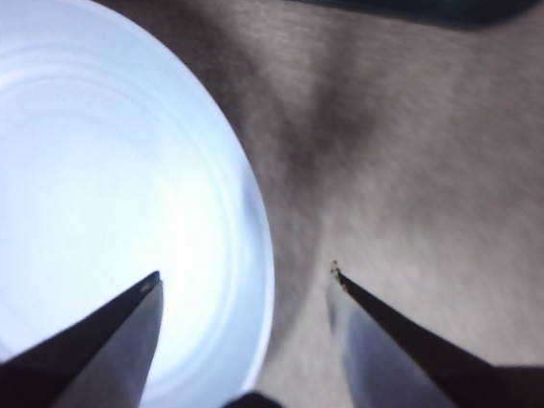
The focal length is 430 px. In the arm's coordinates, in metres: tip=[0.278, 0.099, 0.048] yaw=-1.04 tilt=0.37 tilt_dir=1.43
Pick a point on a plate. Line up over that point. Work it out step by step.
Plate: at (92, 171)
Spot straight below the gripper: (269, 256)
Offset right in the image ≈ -0.080 m
Offset up in the image ≈ 0.030 m
Image right, in the arm's axes = (cos(yaw), sin(yaw)) = (cos(-1.04), sin(-1.04)) = (0.506, -0.862)
Image up, in the arm's axes = (-sin(yaw), cos(yaw)) = (0.862, 0.506)
Move = offset right × image right + offset up × image up = -0.080 × (0.506, -0.862) + 0.030 × (0.862, 0.506) = (-0.015, 0.084) m
Target = tip + move = (0.278, 0.099) + (-0.015, 0.084) = (0.263, 0.183) m
Length of the move = √((-0.015)² + 0.084²) = 0.085 m
Lined up to begin with (within 0.02 m)? 0.085 ≥ 0.02, so no
